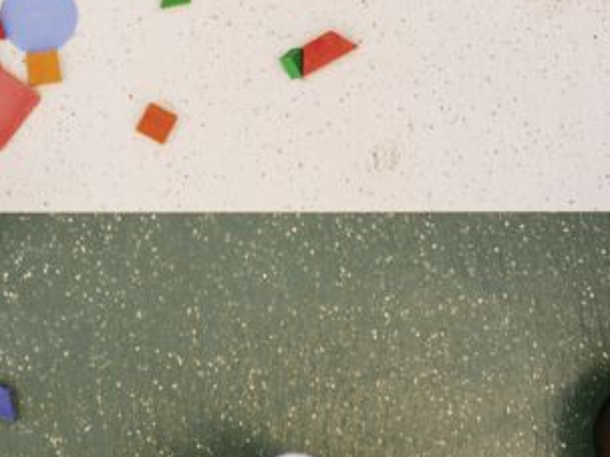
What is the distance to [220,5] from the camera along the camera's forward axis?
1093 mm

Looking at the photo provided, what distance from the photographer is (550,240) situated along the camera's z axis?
1.12 meters

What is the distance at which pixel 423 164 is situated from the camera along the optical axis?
1114 mm

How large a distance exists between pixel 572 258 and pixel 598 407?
0.47 ft

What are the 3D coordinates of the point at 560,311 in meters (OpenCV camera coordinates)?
(0.24, 0.08, 1.12)

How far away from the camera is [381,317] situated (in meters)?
1.09

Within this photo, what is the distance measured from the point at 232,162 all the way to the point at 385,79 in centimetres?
17

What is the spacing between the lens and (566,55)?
1.15 metres

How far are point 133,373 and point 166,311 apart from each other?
6 cm

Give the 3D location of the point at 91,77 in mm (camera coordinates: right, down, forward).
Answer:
(-201, -142, 1067)

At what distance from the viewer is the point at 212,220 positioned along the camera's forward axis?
1071 mm

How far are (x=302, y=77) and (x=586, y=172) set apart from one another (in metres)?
0.29

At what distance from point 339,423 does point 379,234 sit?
0.60 feet

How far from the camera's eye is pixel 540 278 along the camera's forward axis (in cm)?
112

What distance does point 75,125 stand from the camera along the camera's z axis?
3.48 feet

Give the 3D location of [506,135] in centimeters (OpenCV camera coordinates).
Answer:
(19, -9, 113)

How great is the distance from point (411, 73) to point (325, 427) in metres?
0.35

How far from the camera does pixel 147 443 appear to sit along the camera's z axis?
3.40ft
